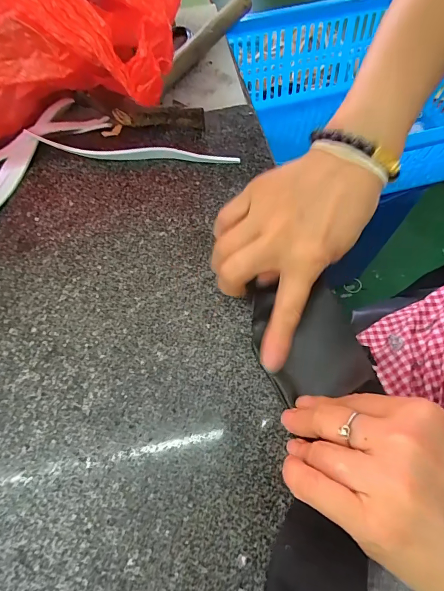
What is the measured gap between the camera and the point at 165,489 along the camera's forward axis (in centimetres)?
22.4

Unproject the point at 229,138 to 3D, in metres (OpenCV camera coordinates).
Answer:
(0.008, -0.159, 0.359)

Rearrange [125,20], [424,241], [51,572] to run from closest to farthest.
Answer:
[51,572] → [125,20] → [424,241]

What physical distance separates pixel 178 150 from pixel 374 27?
0.70 metres

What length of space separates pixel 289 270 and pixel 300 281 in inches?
0.40

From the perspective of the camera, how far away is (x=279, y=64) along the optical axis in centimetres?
75.4

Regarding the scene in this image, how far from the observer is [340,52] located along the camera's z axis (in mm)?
770

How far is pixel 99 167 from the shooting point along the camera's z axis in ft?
1.14

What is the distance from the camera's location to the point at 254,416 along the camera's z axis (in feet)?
0.79

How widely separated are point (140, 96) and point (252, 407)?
0.24 m

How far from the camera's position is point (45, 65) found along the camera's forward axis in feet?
0.89

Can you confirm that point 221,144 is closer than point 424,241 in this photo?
Yes

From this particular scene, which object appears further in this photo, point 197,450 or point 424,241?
point 424,241

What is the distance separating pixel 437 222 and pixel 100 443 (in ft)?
4.10

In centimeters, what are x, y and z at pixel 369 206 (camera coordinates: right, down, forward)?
(10.0, -6.0, 24.0)

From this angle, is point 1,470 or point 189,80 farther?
point 189,80

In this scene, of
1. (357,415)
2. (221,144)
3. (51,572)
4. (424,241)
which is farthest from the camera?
(424,241)

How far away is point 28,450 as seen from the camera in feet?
0.78

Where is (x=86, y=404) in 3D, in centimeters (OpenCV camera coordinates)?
(-9.5, 7.7, 25.0)

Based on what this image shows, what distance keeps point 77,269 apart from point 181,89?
0.24 metres

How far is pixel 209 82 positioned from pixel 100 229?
8.77 inches

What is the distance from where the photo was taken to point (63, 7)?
25.7 cm

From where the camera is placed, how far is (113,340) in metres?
0.27
